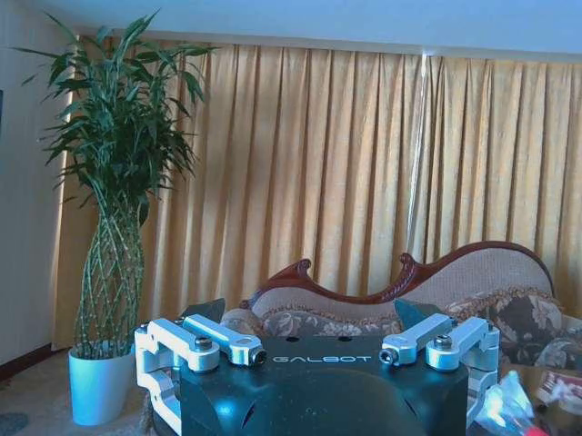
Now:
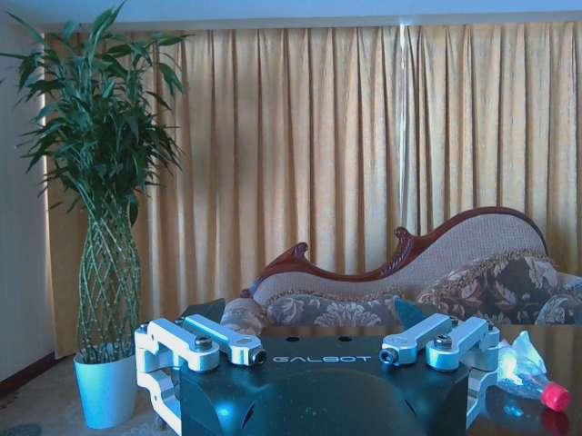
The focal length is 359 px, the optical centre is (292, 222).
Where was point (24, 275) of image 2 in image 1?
[31, 264]
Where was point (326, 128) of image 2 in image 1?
[341, 148]
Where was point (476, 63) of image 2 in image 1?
[495, 97]
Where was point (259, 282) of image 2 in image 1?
[259, 295]
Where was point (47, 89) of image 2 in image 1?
[75, 88]
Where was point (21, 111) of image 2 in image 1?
[48, 106]
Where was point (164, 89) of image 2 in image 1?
[186, 97]
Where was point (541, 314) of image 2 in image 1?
[542, 356]
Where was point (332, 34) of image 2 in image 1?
[355, 58]
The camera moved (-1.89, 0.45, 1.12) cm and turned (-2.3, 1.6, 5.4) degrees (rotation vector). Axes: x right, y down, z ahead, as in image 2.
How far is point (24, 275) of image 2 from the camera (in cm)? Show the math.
Same point in image 1: (31, 264)
Lens distortion: small
Without the rotation = (31, 264) rotated by (2.3, -1.6, -5.4) degrees = (21, 275)
Disparity in x = 21 − 24 = -3 px, too small to triangulate
Depth by eye ≈ 230.2 cm
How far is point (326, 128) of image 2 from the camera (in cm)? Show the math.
Same point in image 1: (341, 148)
Lens distortion: small
Without the rotation = (341, 148) rotated by (2.3, -1.6, -5.4) degrees = (323, 129)
Disparity in x = 323 − 326 = -3 px, too small to triangulate
Depth by eye ≈ 248.6 cm
